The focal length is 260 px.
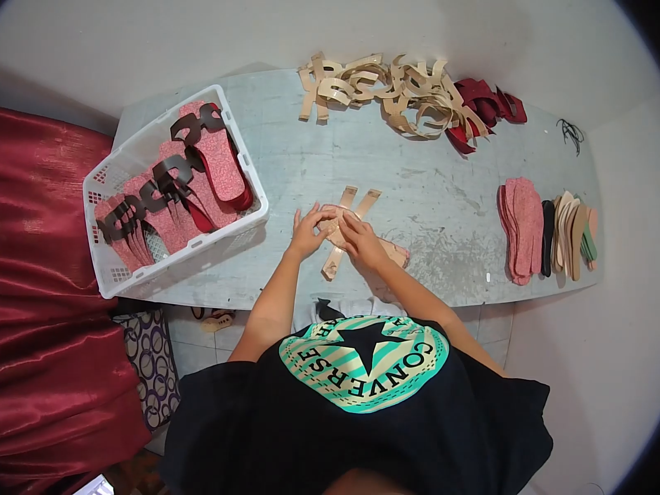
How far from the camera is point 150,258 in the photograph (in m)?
0.548

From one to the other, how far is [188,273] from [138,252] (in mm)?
151

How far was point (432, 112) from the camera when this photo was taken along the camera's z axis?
613mm

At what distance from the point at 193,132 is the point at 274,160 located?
8.88 inches

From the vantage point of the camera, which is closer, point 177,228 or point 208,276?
point 177,228

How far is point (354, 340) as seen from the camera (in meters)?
0.284

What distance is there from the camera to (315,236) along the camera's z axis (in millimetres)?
546

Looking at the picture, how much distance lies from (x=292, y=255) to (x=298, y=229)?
0.233 ft

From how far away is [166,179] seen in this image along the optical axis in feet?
1.510

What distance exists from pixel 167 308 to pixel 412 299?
147.4 centimetres

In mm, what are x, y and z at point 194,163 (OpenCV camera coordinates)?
(-290, -182, 472)

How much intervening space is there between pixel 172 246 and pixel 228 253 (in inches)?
5.69

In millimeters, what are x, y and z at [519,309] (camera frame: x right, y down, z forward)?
(1267, 412, 1301)

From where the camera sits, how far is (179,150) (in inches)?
17.68

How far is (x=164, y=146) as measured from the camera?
1.391 ft

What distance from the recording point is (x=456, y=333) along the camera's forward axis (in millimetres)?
321

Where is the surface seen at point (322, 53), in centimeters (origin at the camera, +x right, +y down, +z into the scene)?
(-1.1, -52.8, 54.6)

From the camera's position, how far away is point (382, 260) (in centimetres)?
50.6

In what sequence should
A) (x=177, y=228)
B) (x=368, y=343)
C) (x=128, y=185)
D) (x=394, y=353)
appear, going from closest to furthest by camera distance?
(x=394, y=353) < (x=368, y=343) < (x=128, y=185) < (x=177, y=228)

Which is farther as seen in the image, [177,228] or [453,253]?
[453,253]

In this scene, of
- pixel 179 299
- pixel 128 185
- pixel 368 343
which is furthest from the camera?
pixel 179 299

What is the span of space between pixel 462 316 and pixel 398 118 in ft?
4.269

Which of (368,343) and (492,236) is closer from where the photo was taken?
(368,343)
